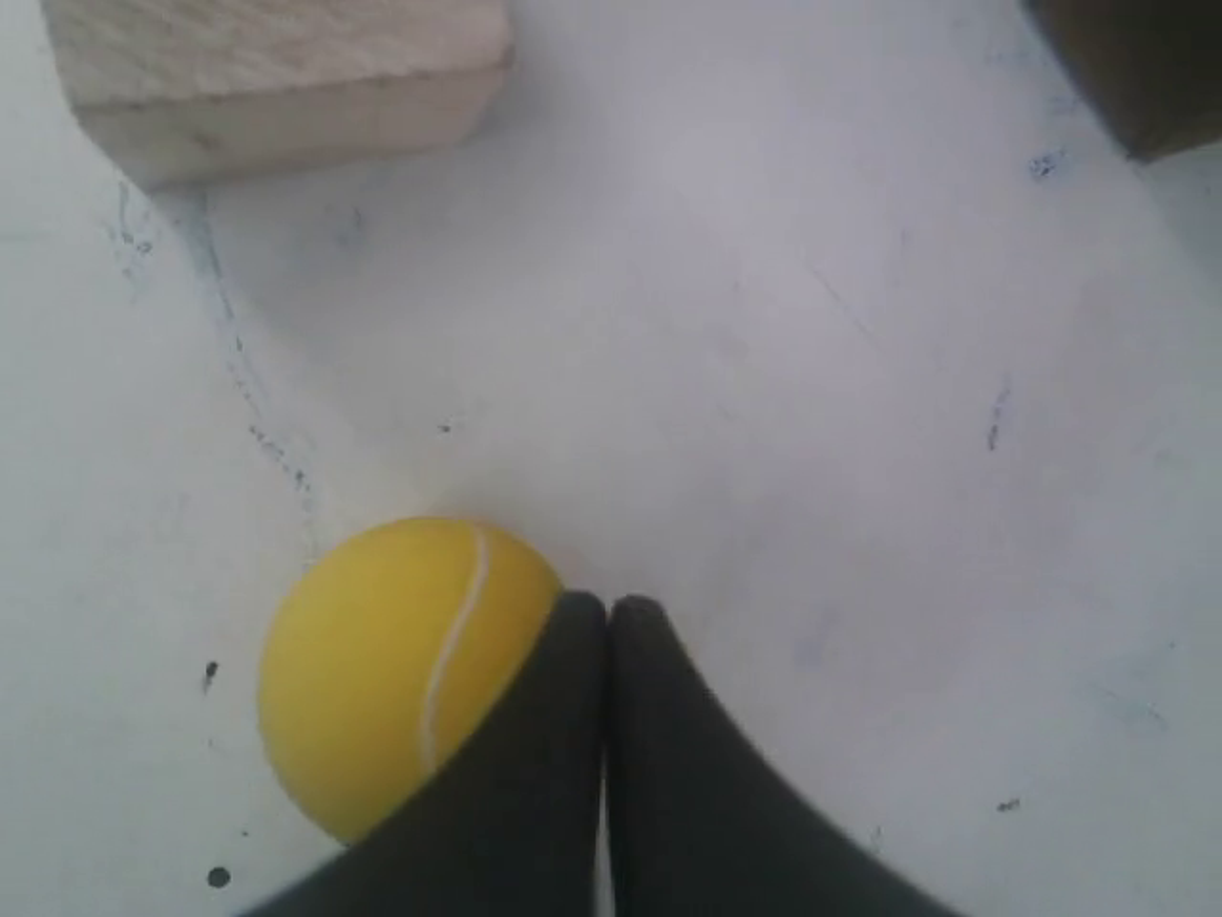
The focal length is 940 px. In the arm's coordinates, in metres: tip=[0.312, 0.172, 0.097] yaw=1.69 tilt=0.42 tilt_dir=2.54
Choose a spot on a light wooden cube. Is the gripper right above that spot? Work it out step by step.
Light wooden cube: at (197, 90)
Spot straight below the gripper: (482, 544)
Offset right in the image ≈ -0.051 m
Offset up in the image ≈ 0.074 m
Image right, in the arm's axes = (cos(yaw), sin(yaw)) = (cos(1.69), sin(1.69)) = (-0.119, 0.993)
Image up, in the arm's axes = (-sin(yaw), cos(yaw)) = (-0.993, -0.119)
Move = offset right × image right + offset up × image up = -0.051 × (-0.119, 0.993) + 0.074 × (-0.993, -0.119) = (-0.067, -0.059) m
New position = tip + move = (0.312, 0.172) + (-0.067, -0.059) = (0.245, 0.113) m
Length of the move = √((-0.067)² + (-0.059)²) = 0.089 m
Lined up (within 0.02 m)? 0.089 ≥ 0.02, so no
